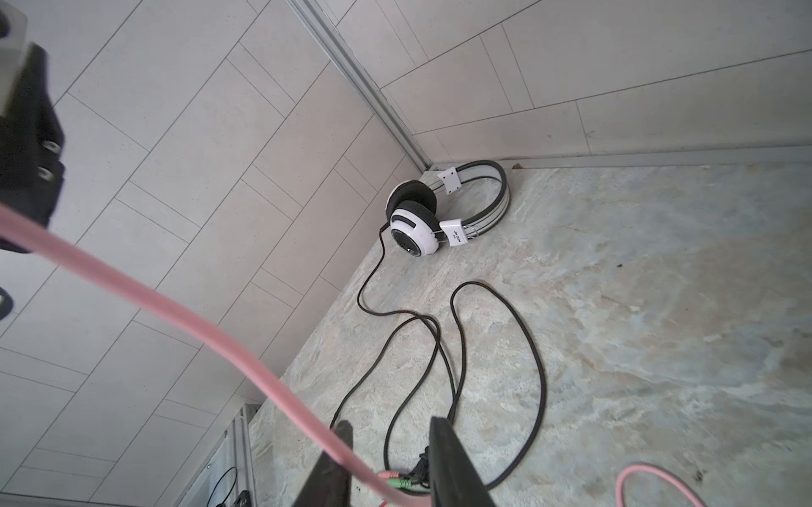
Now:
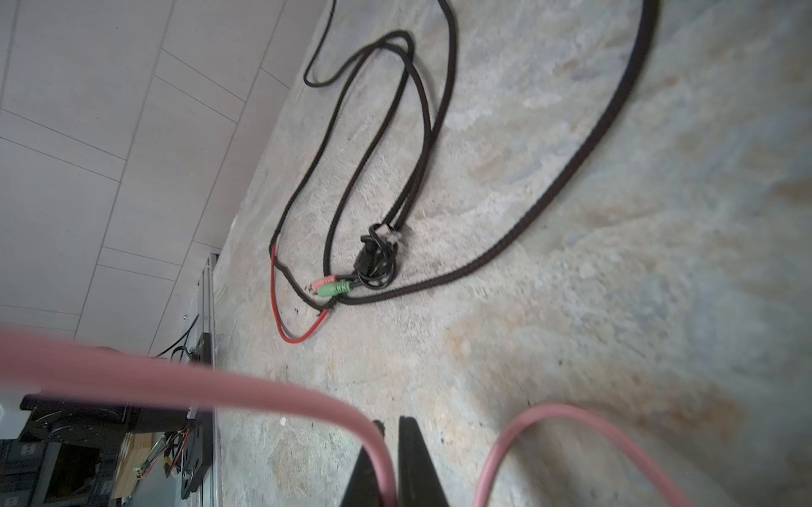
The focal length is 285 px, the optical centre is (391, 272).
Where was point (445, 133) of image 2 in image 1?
[462, 399]
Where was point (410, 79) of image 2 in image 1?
[439, 351]
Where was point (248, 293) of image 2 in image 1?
[301, 461]
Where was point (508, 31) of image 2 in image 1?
[491, 359]
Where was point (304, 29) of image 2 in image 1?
[352, 254]
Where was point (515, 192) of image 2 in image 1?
[500, 451]
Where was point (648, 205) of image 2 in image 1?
[548, 478]
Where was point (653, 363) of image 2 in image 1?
out of view
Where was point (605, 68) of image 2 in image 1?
[530, 406]
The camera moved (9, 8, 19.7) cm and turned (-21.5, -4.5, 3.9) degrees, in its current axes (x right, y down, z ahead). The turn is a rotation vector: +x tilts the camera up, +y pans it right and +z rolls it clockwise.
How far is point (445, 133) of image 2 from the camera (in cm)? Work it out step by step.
In image 1: (462, 399)
Lens distortion: small, but non-square pixels can throw off triangulation
Estimated depth ≈ 17.3 cm
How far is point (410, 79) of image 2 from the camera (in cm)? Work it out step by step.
In image 1: (439, 351)
Lens distortion: small, but non-square pixels can throw off triangulation
Estimated depth ≈ 21.6 cm
